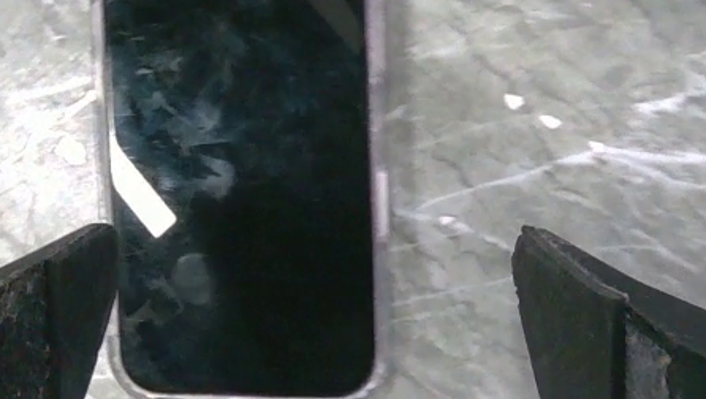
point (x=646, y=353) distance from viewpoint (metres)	0.086
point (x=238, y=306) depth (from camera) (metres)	0.183
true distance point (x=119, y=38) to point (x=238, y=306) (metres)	0.077
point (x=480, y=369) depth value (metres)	0.187
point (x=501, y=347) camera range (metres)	0.185
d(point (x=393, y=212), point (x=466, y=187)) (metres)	0.020
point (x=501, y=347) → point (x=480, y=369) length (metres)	0.008
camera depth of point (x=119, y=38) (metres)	0.178
